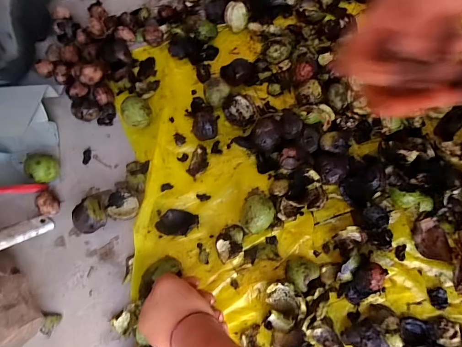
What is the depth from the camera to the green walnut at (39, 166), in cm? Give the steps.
Opposite edges: (23, 167), (60, 167)
True size across the line of sight ≈ 5.3 cm
Size in pixels = 60 − 23 = 37 px
Focal length ≈ 310 px
Depth = focal length × true size / size in pixels = 310 × 5.3 / 37 = 44.4 cm
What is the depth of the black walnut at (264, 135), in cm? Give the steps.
Opposite edges: (267, 117), (267, 153)
True size across the line of sight ≈ 5.2 cm
Size in pixels = 153 − 117 = 36 px
Depth = focal length × true size / size in pixels = 310 × 5.2 / 36 = 44.8 cm
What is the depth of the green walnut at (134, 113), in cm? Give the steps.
Opposite edges: (135, 95), (135, 127)
True size across the line of sight ≈ 4.8 cm
Size in pixels = 127 − 95 = 32 px
Depth = focal length × true size / size in pixels = 310 × 4.8 / 32 = 46.5 cm
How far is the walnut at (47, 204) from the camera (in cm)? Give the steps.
Opposite edges: (47, 189), (47, 216)
True size across the line of sight ≈ 3.6 cm
Size in pixels = 216 − 189 = 27 px
Depth = focal length × true size / size in pixels = 310 × 3.6 / 27 = 41.3 cm
